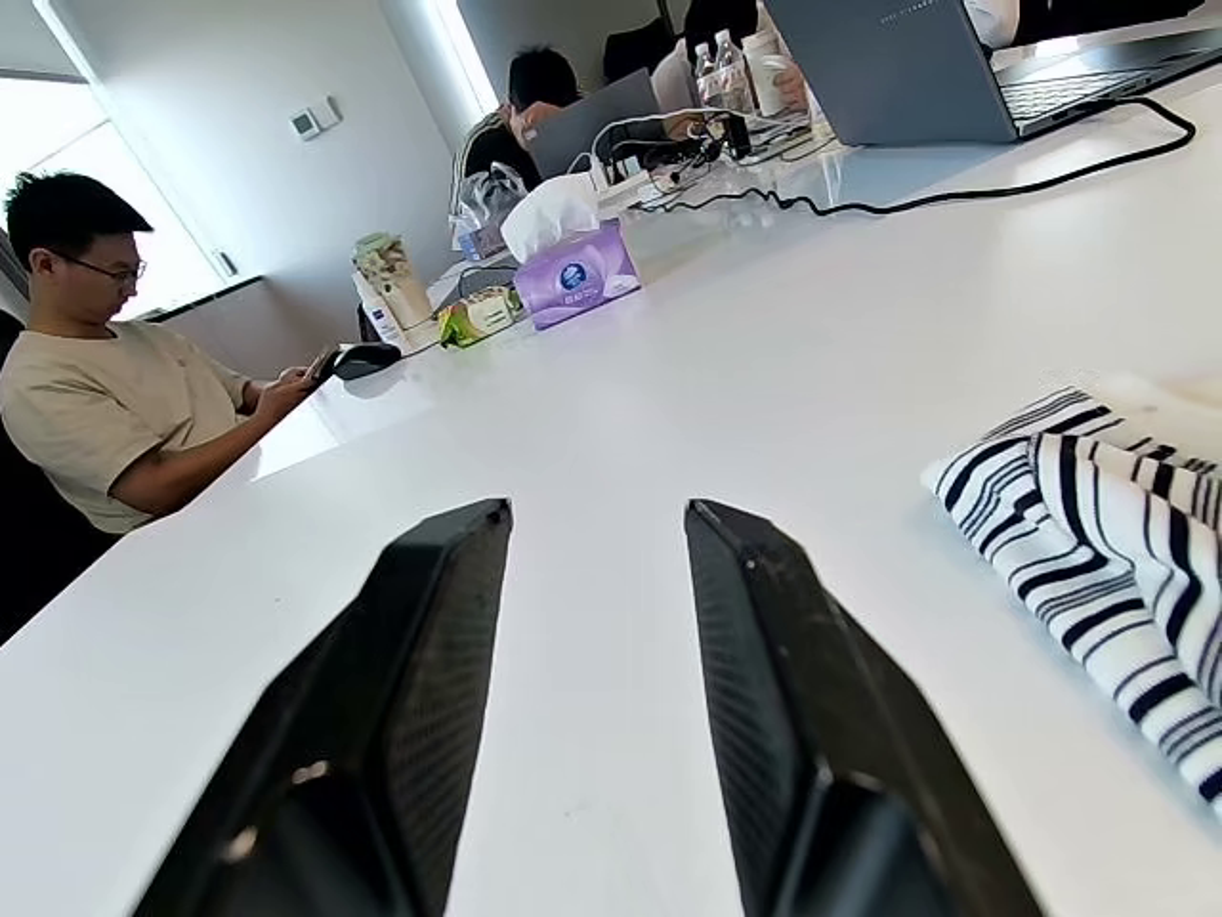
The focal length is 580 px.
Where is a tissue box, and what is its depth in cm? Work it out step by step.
Pixel: (583, 272)
Opposite edges: (522, 298), (626, 254)
Span in the image = √((626 - 522)² + (298 - 254)²) = 113 px
Physical span ≈ 11.2 cm
Distance from the camera = focal length · physical span / span in the image = 580 · 11.2 / 113 = 57.5 cm
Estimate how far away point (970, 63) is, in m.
0.45
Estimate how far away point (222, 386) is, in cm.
115.5
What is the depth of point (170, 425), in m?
1.02
